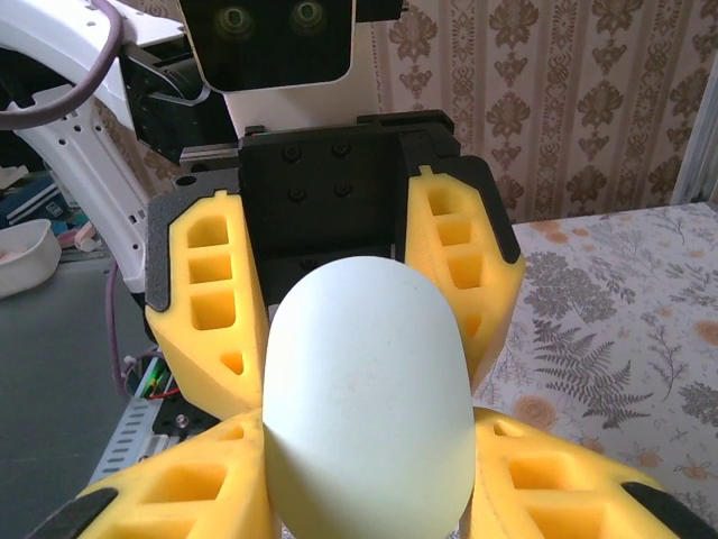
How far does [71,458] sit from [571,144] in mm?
814

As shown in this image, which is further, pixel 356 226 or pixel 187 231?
pixel 356 226

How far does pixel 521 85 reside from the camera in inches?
26.16

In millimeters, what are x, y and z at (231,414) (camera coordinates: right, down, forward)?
(-30, 34, 102)

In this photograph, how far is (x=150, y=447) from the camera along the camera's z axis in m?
0.459

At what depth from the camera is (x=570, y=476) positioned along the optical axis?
0.216ft

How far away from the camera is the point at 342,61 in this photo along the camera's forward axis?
0.388 feet

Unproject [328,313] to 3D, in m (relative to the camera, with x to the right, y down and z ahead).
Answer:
(-0.007, 0.009, 0.087)

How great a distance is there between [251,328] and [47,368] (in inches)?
25.08

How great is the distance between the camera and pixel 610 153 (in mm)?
725

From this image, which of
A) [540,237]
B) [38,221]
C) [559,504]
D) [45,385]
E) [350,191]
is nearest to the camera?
[559,504]

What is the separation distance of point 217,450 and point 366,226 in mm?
105

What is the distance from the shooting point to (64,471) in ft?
1.489

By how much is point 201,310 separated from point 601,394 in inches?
17.81

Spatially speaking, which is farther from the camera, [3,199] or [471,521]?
[3,199]

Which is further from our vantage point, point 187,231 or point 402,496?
point 187,231

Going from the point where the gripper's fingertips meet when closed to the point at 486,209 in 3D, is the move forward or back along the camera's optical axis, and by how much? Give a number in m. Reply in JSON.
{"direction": "forward", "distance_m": 0.031}

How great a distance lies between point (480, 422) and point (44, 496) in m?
0.527

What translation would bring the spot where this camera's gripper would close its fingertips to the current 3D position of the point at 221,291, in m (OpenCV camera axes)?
(-0.036, -0.030, 0.015)

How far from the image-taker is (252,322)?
4.10 inches

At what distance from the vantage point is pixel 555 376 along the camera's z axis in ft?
1.528

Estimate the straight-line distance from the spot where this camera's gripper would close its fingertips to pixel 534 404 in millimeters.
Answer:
402

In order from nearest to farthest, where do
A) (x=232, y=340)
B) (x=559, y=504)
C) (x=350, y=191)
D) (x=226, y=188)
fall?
(x=559, y=504), (x=232, y=340), (x=226, y=188), (x=350, y=191)

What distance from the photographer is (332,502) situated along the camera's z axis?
7.4 centimetres

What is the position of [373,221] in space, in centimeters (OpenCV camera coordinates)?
(0.4, -1.8, 16.3)

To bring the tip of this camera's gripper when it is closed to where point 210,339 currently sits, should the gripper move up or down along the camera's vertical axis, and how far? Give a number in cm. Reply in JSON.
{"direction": "up", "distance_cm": 1.9}

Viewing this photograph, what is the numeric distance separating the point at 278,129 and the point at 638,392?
45.1 centimetres
